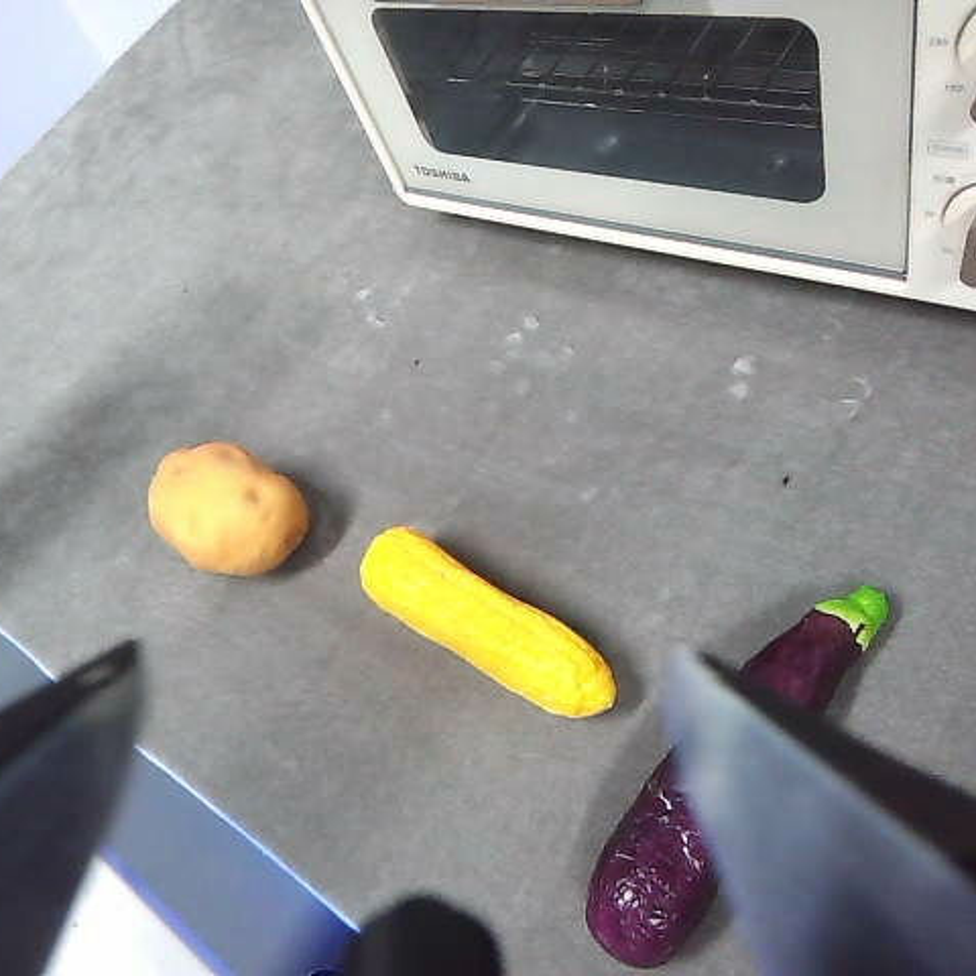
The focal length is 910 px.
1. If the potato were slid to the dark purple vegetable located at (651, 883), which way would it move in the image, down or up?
down
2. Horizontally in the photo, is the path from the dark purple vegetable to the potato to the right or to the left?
left
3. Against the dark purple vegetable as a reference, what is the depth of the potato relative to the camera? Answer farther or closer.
farther
